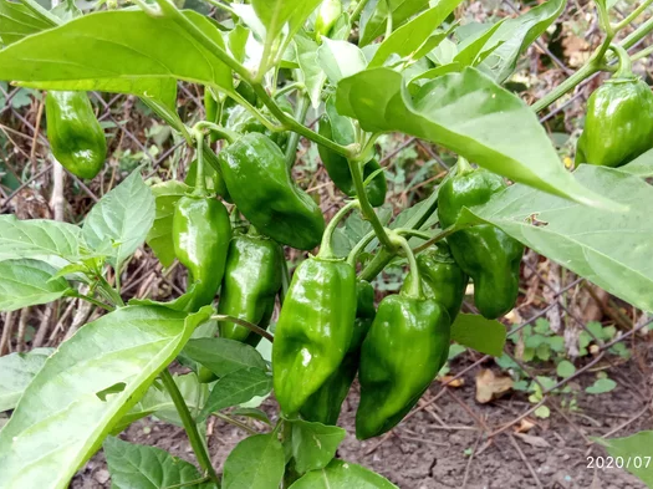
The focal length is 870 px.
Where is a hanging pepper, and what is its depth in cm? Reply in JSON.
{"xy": [315, 325], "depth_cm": 38.4}
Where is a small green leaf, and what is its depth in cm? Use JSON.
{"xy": [464, 125], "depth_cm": 27.8}
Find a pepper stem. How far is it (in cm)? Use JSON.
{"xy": [413, 269], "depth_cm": 39.2}
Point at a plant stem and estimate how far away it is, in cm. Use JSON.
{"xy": [189, 427], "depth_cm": 44.4}
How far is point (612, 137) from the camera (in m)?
0.405
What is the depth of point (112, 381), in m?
0.322
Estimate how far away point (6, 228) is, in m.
0.411
